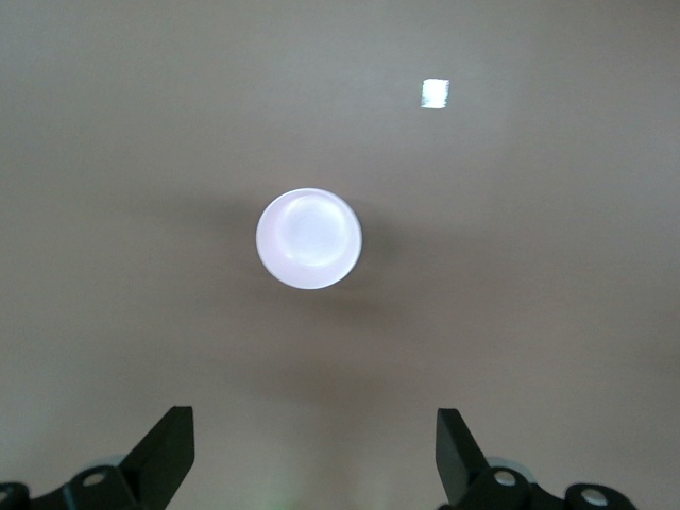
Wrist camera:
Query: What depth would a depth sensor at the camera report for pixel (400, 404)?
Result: The photo places pixel (400, 404) at a depth of 589 millimeters.
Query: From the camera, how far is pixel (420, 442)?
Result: Relative to the camera, pixel (420, 442) sits at a depth of 605 millimeters.
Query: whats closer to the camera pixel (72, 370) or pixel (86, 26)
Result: Measured from the camera, the closer of pixel (72, 370) and pixel (86, 26) is pixel (86, 26).
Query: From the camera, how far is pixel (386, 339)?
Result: The depth at pixel (386, 339) is 561 millimeters.
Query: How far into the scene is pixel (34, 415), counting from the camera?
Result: In this image, the depth of pixel (34, 415) is roughly 607 millimeters.
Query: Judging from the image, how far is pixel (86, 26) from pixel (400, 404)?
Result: Pixel (86, 26) and pixel (400, 404) sit about 612 millimeters from each other.
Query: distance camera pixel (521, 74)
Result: The depth at pixel (521, 74) is 464 millimeters.
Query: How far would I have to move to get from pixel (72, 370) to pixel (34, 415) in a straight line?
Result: From pixel (72, 370) to pixel (34, 415) it is 106 millimeters.
